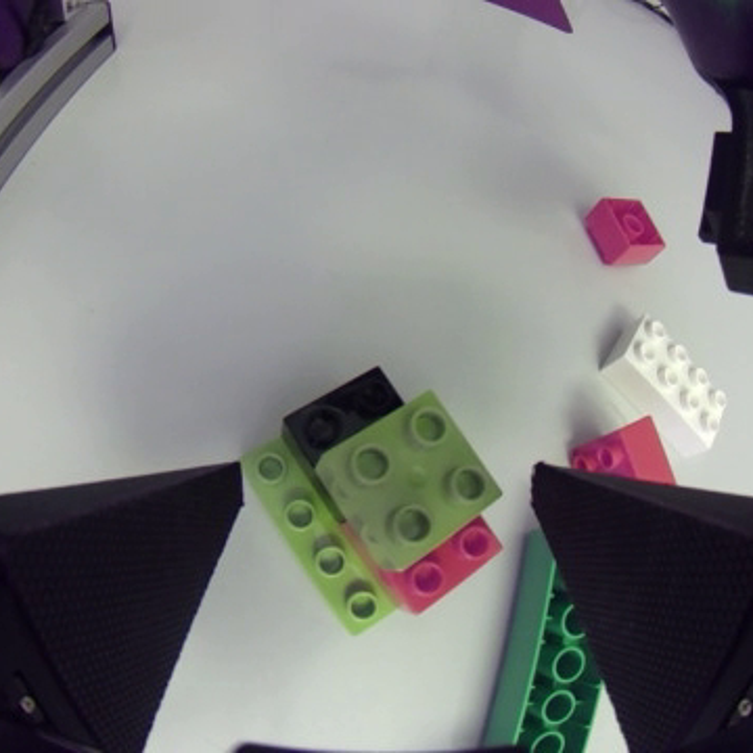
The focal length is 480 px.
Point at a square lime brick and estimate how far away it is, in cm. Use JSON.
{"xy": [404, 477], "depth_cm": 11.0}
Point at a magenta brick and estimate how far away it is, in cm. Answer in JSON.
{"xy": [624, 233], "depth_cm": 21.3}
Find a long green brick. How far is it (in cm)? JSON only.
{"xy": [289, 492], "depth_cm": 13.2}
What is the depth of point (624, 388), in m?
0.197
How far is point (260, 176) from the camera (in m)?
0.199
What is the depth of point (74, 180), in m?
0.176
